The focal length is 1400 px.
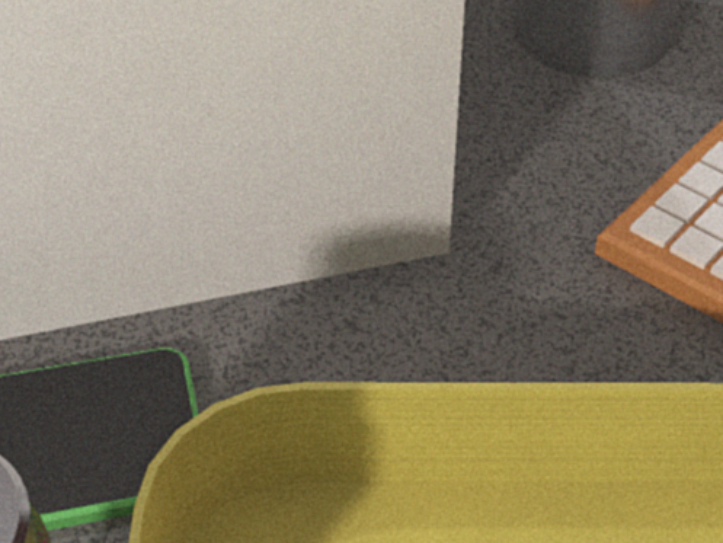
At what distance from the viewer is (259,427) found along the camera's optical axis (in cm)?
46.9

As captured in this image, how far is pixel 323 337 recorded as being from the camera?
547 millimetres

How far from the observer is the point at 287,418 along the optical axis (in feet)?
1.54

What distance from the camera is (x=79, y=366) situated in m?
0.53

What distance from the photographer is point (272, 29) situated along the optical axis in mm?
481

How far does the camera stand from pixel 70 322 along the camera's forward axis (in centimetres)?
55.0

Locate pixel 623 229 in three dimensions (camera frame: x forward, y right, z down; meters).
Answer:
(0.571, 0.108, -0.017)

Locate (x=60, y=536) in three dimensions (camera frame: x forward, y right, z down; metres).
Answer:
(0.482, -0.101, 0.089)

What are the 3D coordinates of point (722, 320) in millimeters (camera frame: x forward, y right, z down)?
(549, 143, 20)

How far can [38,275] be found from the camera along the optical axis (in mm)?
529

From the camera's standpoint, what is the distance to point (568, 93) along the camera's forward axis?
65.9 cm

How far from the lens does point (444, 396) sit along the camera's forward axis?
46.2 cm
